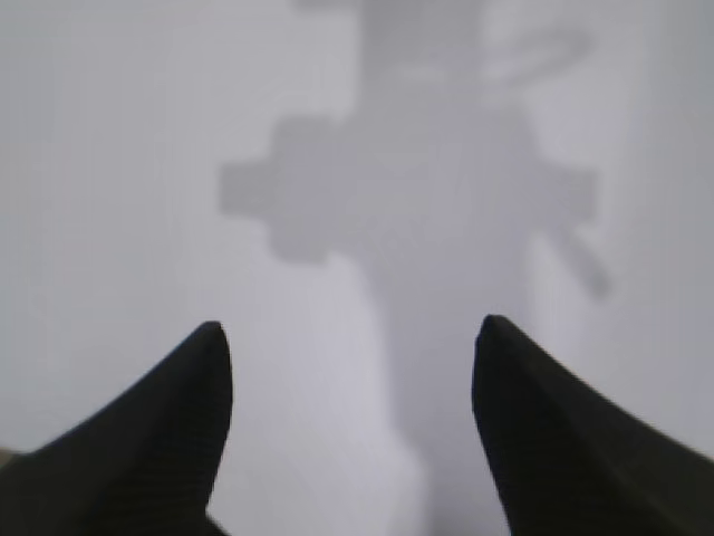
Depth estimate for the spot at (548, 407), please. In centimeters, please.
=> 8.4
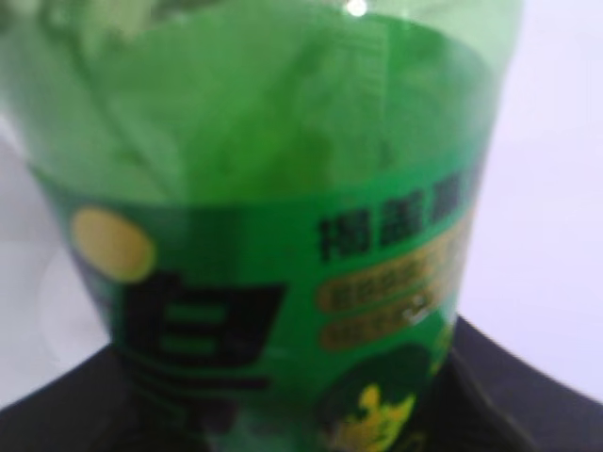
Depth estimate for the spot at (73, 320), please. In centimeters, please.
=> 23.7
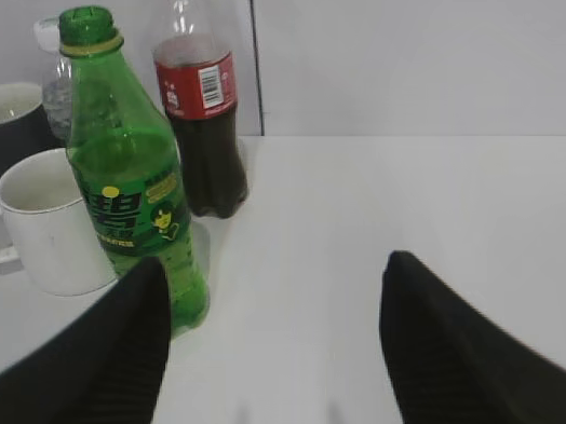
Depth estimate for the spot at (378, 48), please. In centimeters, please.
=> 52.5
